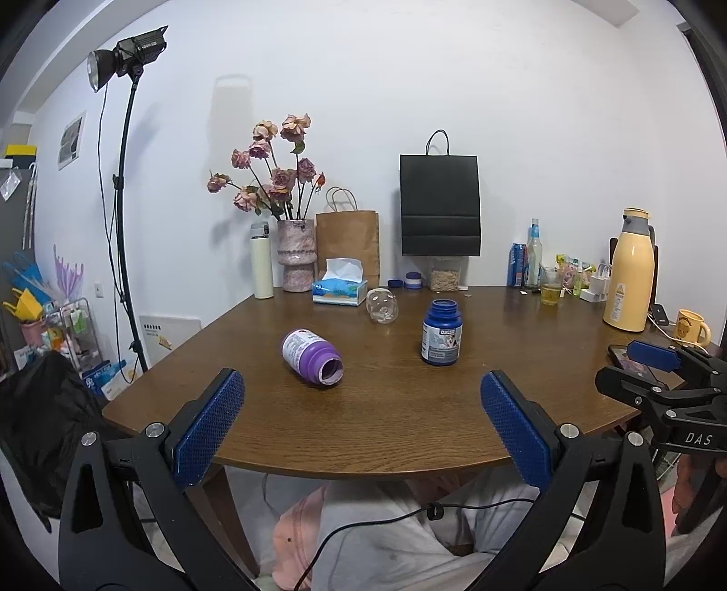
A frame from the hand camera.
Q1. Determine whether the purple bottle is positioned at a distance of less than 190 mm from the camera. Write 1 for yes and 0 for no.
A1. 0

Q2. Find the distance between the point at (331, 475) and the camera. [mm]
A2. Approximately 223 mm

Q3. What distance separates the point at (141, 152) from the camera? [mm]
A3. Approximately 882 mm

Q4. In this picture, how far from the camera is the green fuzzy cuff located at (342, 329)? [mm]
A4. No green fuzzy cuff visible

Q5. Locate the tissue box and estimate the distance from the camera (mm).
A5. (340, 289), 739 mm

Q6. Compute the depth of the round wooden table located at (400, 423) in camera coordinates. [mm]
A6. Approximately 294 mm

Q7. Depth to the white flask, please. [mm]
A7. Approximately 799 mm

